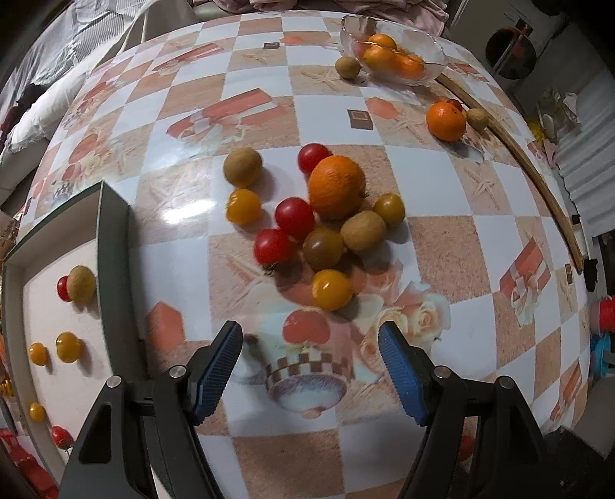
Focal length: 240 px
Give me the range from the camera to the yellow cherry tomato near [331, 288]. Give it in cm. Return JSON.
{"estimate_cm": 11.9}
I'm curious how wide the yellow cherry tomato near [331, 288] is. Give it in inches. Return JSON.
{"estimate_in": 0.8}
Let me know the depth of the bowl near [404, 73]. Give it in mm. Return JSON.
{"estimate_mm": 172}
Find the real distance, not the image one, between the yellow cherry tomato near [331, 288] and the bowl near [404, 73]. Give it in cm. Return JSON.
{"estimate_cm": 23.2}
